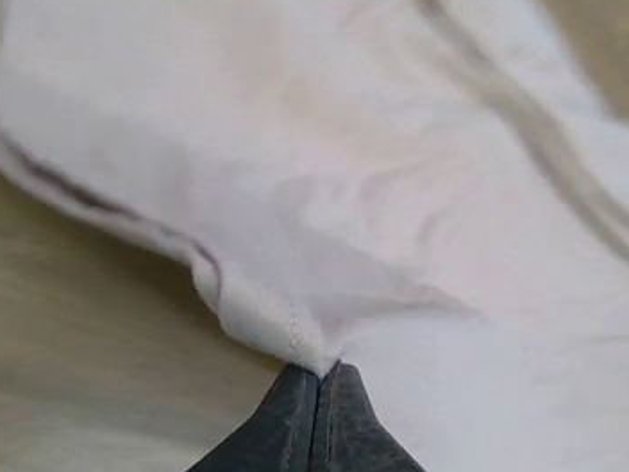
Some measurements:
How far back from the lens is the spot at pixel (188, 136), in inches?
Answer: 11.7 in
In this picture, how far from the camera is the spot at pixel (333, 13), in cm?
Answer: 33.7 cm
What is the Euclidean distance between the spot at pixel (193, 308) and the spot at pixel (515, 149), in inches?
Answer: 8.0 in
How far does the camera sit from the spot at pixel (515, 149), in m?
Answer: 0.392 m
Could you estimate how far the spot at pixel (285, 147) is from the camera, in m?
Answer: 0.322 m
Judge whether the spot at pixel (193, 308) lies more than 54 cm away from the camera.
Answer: Nope
